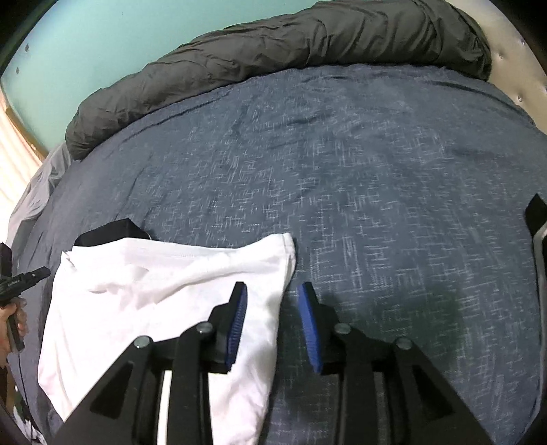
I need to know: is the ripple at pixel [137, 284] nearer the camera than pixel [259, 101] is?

Yes.

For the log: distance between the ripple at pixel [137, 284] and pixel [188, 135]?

0.334 metres.

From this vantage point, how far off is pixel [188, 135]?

0.389 metres.

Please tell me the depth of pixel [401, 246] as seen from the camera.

0.167 metres.

